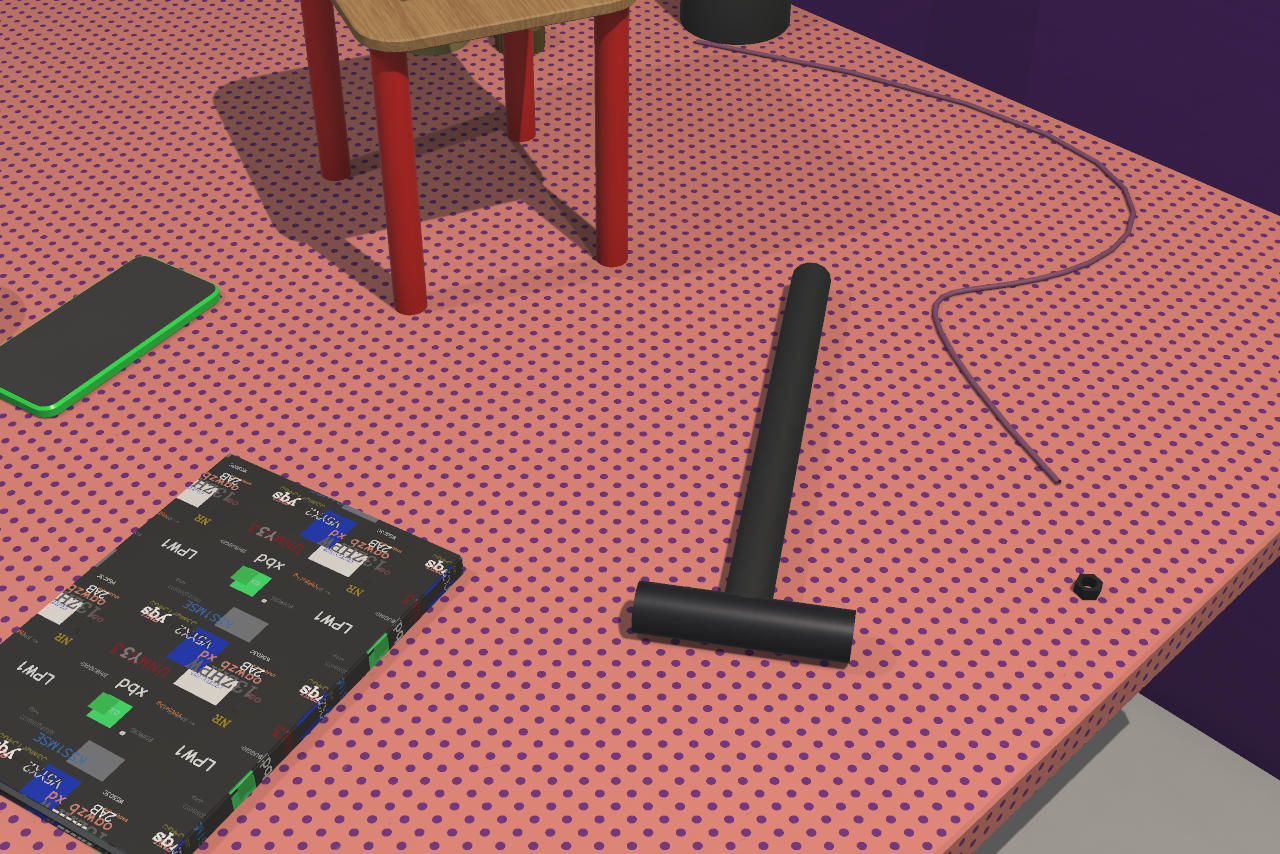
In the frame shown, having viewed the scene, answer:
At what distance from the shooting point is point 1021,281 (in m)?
1.151

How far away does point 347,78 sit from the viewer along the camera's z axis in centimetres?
135.4

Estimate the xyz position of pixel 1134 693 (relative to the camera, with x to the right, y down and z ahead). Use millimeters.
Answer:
(253, 137, 920)

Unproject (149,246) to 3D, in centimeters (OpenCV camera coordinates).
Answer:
(-32.2, -11.9, 117.9)

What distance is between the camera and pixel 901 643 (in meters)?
0.911

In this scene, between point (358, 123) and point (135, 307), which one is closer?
point (135, 307)

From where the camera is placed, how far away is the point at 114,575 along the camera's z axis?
926 mm

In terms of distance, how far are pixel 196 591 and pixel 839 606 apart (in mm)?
330

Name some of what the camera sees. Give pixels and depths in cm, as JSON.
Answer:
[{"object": "hammer", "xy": [763, 519], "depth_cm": 94.4}]

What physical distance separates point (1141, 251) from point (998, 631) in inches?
14.82

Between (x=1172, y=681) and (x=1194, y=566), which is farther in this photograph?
(x=1172, y=681)

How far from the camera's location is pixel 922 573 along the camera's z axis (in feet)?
3.117

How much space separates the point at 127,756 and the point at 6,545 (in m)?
0.185

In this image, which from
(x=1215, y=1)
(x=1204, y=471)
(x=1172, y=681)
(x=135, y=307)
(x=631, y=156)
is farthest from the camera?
(x=1172, y=681)

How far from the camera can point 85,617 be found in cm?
90.2

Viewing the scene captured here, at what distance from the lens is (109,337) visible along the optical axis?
3.573 feet

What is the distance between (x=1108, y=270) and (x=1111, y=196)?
92 millimetres

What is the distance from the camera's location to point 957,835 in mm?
820
